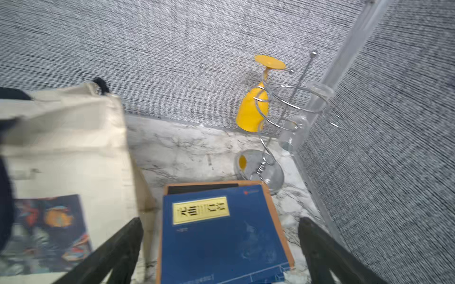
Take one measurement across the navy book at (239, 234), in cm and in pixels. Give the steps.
Real size ≈ 20.1 cm
Edges: (161, 239), (283, 232)
Size in the image = sqrt((283 - 161)^2 + (239 - 232)^2) = 122 px
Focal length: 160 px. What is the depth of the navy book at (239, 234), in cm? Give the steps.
Depth = focal length * real size / size in the image = 160 * 20.1 / 122 = 26.4 cm
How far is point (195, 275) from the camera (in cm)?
21.7
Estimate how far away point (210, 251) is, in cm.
23.8
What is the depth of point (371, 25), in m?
0.42
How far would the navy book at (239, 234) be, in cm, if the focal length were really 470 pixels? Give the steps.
Depth = focal length * real size / size in the image = 470 * 20.1 / 122 = 77.4 cm
